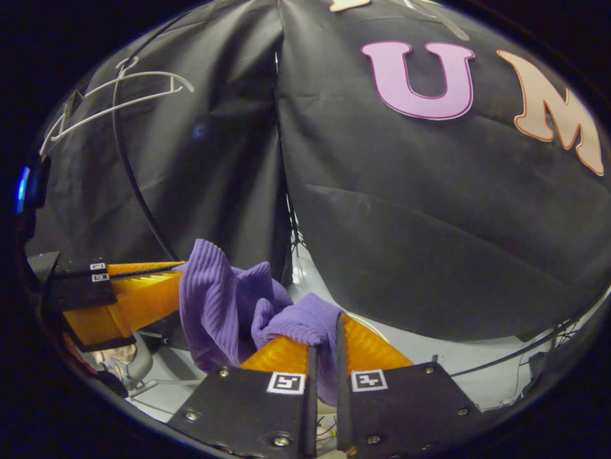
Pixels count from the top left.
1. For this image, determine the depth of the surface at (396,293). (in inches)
26.3
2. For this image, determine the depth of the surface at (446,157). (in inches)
14.8
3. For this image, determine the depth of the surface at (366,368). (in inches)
2.6
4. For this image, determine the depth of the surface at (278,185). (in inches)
28.6
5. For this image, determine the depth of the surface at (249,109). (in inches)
21.1
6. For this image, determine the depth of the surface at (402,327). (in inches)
28.6
